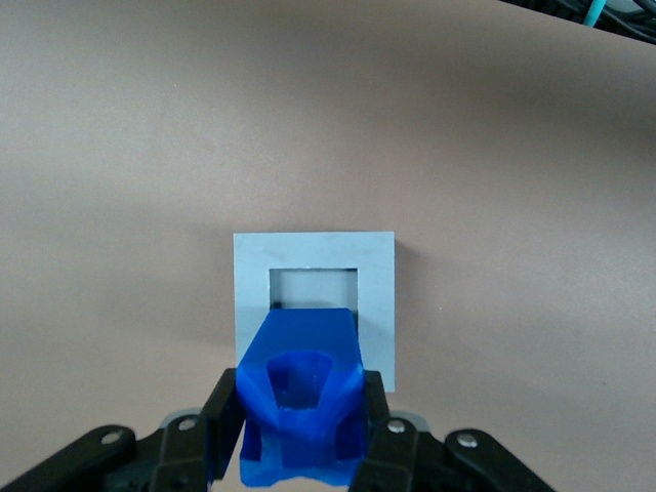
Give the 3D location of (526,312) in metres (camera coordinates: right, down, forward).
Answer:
(0.143, 0.049, 0.290)

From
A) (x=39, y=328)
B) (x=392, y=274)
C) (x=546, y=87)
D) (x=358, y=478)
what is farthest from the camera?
(x=39, y=328)

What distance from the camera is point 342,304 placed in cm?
23.1

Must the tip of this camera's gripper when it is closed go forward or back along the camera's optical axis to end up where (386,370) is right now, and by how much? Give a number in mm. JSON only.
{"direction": "forward", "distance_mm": 63}

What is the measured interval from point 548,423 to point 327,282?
207mm

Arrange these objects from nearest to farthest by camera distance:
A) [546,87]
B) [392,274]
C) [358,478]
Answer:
[358,478], [392,274], [546,87]

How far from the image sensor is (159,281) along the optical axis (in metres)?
0.30

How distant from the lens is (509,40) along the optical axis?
0.29m

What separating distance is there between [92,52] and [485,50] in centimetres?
29.9

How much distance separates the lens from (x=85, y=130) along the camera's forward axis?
30.5 cm

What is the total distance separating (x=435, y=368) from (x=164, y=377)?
208mm

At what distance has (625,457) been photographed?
28.9 centimetres

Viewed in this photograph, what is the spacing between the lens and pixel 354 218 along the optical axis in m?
0.29

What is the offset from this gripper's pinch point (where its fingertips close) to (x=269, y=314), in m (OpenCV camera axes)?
(-0.024, -0.018, 0.052)

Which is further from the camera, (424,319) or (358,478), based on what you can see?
(424,319)

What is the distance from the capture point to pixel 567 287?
0.29 meters

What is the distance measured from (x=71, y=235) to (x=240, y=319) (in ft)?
0.60

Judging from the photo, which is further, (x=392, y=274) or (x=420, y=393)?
(x=420, y=393)

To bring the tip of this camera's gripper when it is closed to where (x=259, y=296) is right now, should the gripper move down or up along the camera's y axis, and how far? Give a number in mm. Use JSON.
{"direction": "up", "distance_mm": 25}

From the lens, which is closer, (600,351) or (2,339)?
(600,351)

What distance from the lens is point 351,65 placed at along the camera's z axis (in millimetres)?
294

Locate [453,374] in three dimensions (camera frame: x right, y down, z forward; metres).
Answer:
(0.090, 0.096, 0.294)

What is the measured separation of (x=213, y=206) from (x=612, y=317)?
1.010 feet

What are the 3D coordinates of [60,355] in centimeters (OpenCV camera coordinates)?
(-21.4, 8.6, 30.9)

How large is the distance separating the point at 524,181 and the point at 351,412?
0.747ft

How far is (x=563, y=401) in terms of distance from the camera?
0.29 metres

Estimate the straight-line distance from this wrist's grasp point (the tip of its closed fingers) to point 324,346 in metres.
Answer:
0.01
